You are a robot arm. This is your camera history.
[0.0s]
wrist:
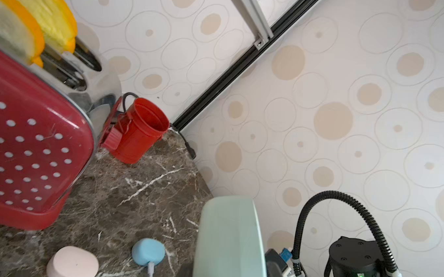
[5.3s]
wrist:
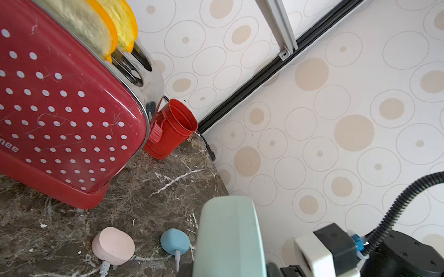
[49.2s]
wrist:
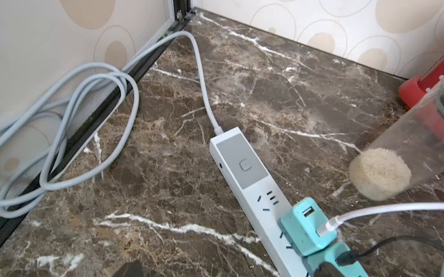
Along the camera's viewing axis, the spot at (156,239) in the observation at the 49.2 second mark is 0.242 meters out.
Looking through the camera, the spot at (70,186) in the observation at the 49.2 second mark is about 0.266 meters away.
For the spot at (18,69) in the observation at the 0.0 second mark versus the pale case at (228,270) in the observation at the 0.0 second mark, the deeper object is the spot at (18,69) in the observation at the 0.0 second mark.
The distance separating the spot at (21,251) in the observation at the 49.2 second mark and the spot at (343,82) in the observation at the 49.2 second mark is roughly 0.517 meters.
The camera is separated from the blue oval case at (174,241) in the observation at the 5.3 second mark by 0.412 meters.
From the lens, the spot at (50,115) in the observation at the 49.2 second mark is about 0.318 meters away.
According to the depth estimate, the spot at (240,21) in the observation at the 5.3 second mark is 0.579 meters from the camera.
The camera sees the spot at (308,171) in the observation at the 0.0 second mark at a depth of 0.671 meters.
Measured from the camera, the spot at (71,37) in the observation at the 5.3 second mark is 0.228 meters away.
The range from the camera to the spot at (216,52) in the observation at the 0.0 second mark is 0.678 meters.
